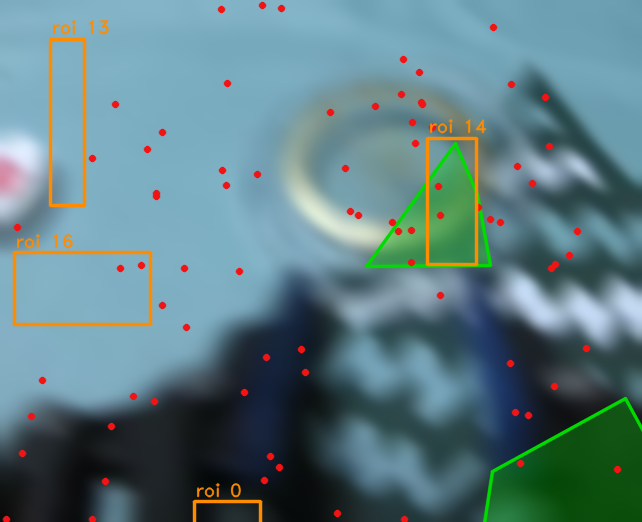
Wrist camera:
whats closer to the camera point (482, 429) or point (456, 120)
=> point (482, 429)
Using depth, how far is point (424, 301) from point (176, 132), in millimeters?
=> 100
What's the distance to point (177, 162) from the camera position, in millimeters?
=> 160
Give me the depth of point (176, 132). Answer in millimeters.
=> 166
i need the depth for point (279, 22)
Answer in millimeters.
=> 189
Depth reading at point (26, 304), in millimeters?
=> 141
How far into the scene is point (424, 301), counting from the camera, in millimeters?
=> 129
